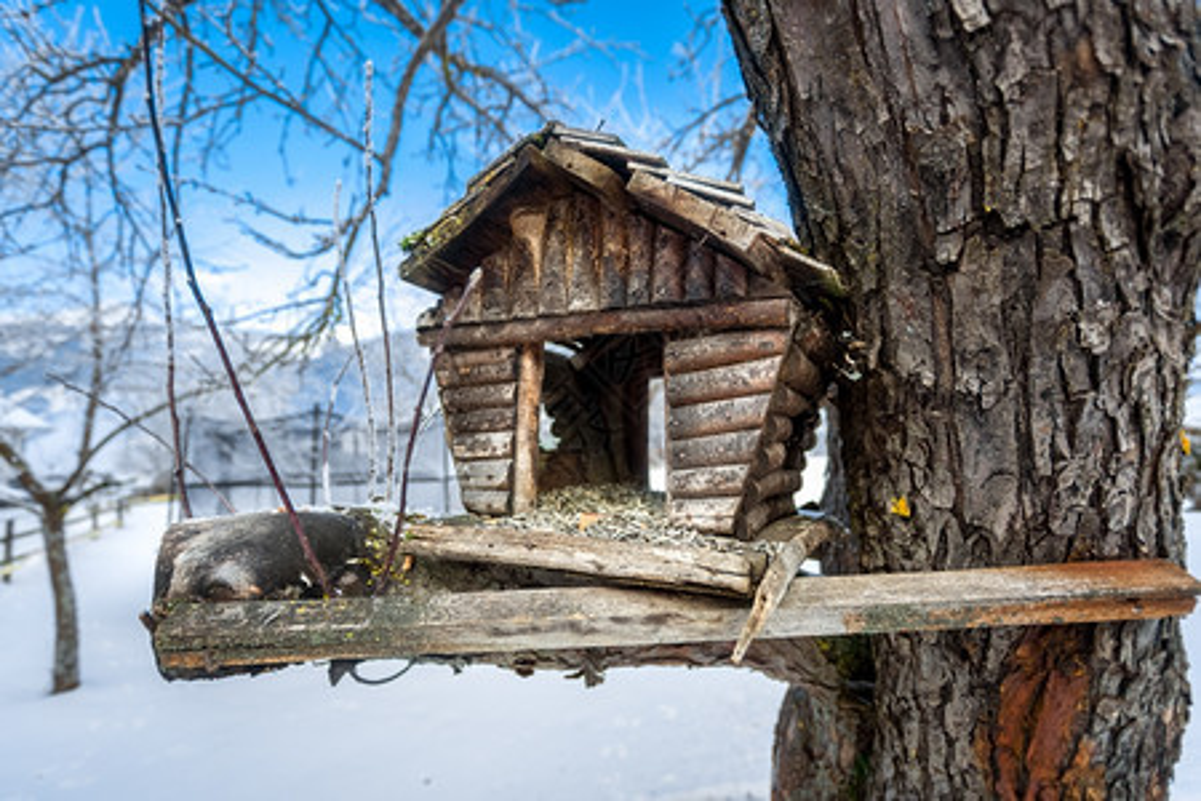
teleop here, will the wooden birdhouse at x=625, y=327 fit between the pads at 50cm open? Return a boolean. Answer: true
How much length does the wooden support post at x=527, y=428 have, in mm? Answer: 120mm
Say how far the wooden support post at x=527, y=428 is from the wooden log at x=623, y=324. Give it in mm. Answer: 106mm
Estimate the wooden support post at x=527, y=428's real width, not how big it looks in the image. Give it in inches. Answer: 0.6in
